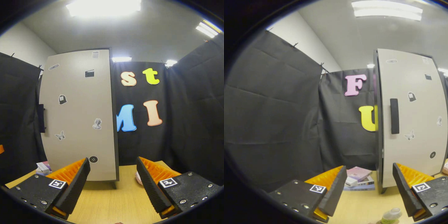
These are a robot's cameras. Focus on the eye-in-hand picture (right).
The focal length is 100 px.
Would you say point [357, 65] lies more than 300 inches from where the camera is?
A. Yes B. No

B. No

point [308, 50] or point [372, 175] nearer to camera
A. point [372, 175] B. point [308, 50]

A. point [372, 175]

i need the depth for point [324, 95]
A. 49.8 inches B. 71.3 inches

A. 49.8 inches

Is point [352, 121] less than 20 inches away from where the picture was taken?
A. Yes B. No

B. No

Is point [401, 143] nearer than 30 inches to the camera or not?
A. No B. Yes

B. Yes

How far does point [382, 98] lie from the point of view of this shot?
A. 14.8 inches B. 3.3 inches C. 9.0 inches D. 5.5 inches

A. 14.8 inches

